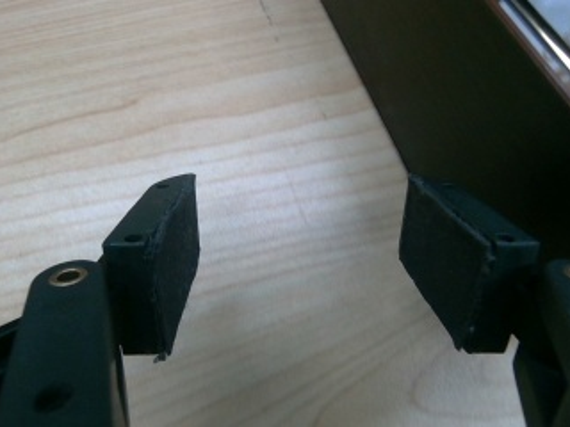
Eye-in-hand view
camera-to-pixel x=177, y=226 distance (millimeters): 87
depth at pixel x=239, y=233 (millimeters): 127
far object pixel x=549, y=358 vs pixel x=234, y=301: pixel x=234, y=301
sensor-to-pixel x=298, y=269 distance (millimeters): 122
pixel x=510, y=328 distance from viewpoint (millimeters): 76
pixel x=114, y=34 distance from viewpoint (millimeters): 166
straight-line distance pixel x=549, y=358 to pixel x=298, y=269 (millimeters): 70
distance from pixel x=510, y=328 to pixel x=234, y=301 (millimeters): 72
